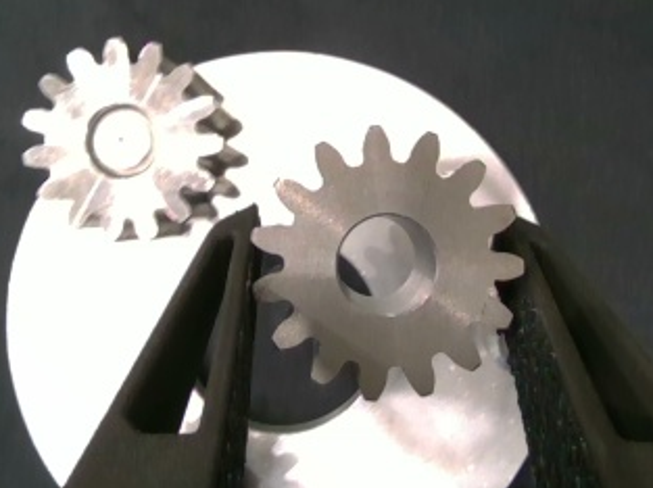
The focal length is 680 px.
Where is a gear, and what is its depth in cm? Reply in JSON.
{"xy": [387, 330], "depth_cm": 10.3}
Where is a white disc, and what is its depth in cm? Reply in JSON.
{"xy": [382, 480], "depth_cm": 16.6}
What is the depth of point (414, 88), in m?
0.160
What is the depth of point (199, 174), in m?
0.136
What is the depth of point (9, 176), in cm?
17.5
